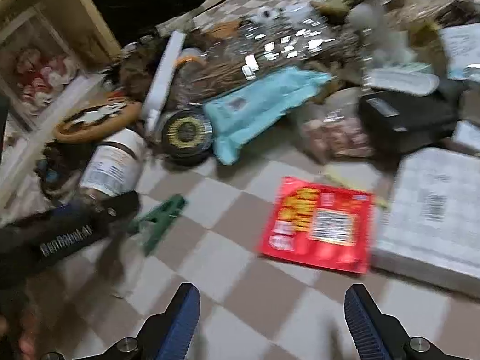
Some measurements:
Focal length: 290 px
Operator: From this photo, how wide is the red packet?
Robot: Around 2.5 in across.
Operator: How far from the camera would you say the green clip is?
Robot: The camera is 7.8 in from the green clip.
